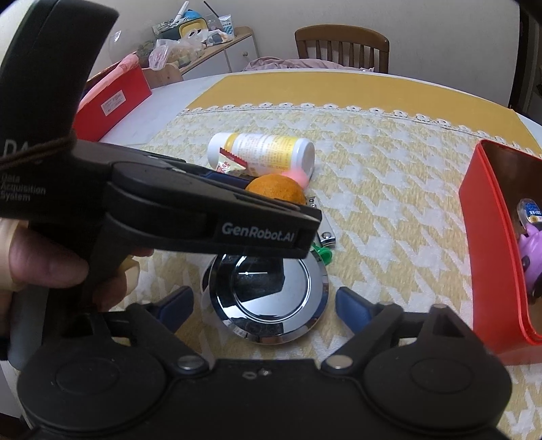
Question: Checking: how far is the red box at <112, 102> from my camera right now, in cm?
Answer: The red box at <112, 102> sits about 49.8 cm away.

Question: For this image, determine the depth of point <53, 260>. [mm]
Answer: Close to 70 mm.

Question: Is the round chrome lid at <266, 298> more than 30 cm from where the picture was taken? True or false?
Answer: False.

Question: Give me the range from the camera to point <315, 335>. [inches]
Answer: Maybe 6.3 in.

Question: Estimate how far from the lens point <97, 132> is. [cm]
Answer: Point <97, 132> sits about 49.3 cm away.

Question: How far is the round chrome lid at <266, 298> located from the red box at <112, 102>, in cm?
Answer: About 65.0 cm.

